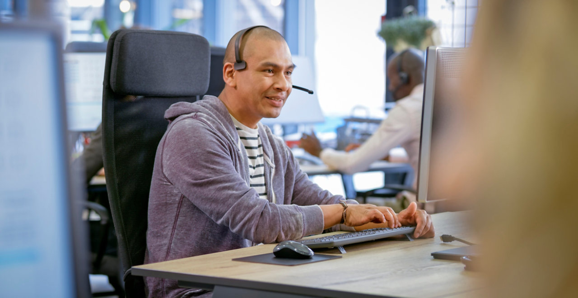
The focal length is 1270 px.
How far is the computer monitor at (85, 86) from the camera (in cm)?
564.4
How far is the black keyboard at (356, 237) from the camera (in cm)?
357.8
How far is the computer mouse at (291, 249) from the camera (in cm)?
339.9
